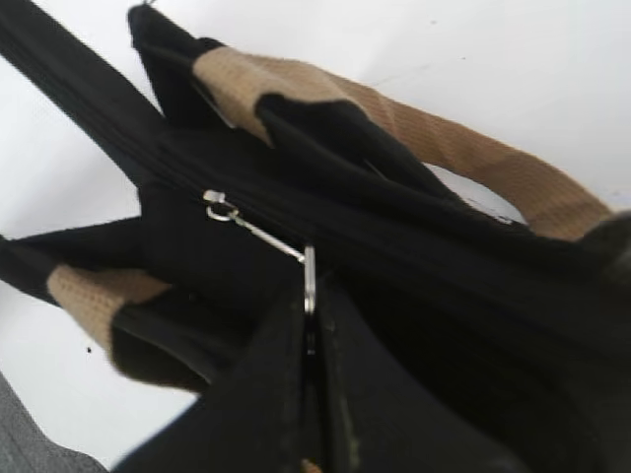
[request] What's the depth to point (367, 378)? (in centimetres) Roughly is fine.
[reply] 8 centimetres
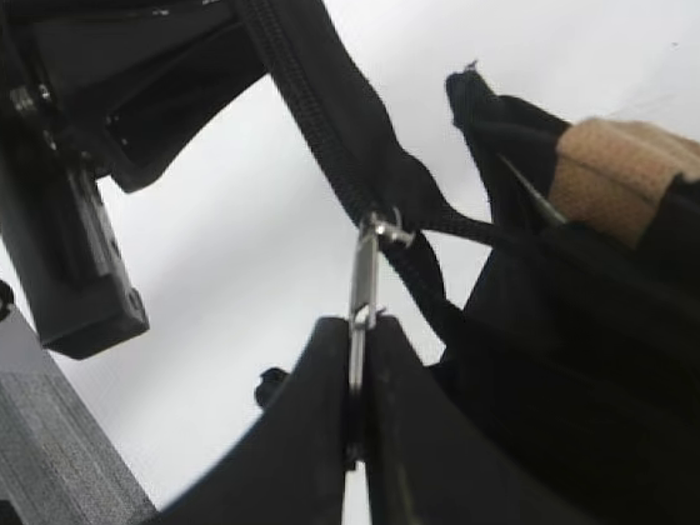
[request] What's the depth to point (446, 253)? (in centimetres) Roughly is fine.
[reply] 34 centimetres
